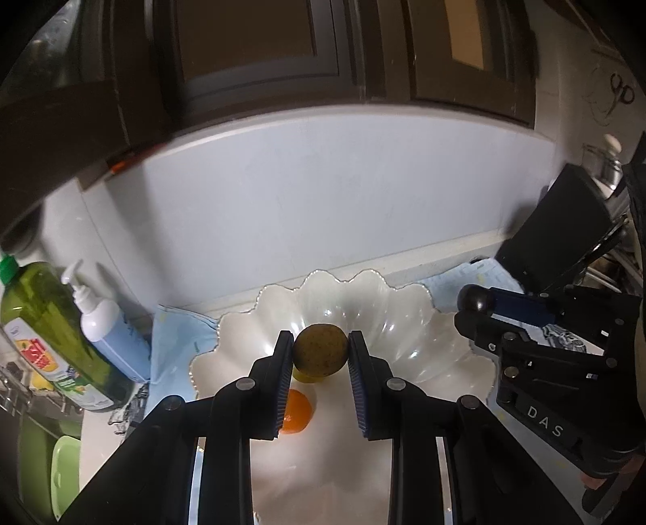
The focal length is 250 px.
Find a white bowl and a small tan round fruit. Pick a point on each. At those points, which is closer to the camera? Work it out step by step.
White bowl: at (321, 474), depth ~ 17.2 cm
Small tan round fruit: at (321, 345), depth ~ 10.6 cm
Compare the depths: 10.6 < 17.2
Closer: small tan round fruit
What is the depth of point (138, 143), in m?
0.16
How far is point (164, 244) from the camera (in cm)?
23.1
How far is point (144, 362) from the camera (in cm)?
24.6
